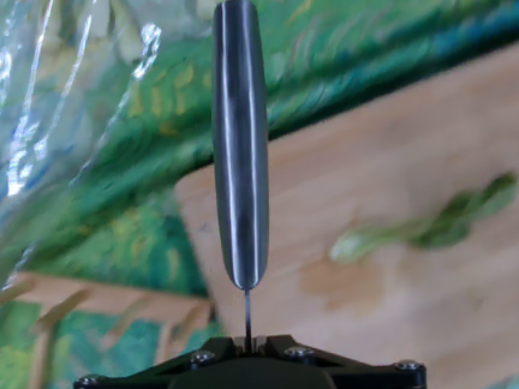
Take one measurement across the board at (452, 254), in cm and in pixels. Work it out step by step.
Real size: about 23.6 cm
Edges: (391, 95), (500, 379)
Size in pixels = sqrt((500 - 391)^2 + (379 - 95)^2) = 304 px
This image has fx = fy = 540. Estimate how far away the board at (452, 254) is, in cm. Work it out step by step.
Distance from the camera = focal length * real size / size in pixels = 540 * 23.6 / 304 = 41.9 cm
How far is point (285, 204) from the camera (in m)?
0.411
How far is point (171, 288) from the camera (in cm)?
43.3
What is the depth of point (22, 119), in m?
0.423
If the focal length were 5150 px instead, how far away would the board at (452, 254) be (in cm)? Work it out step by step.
Distance from the camera = focal length * real size / size in pixels = 5150 * 23.6 / 304 = 399.8 cm
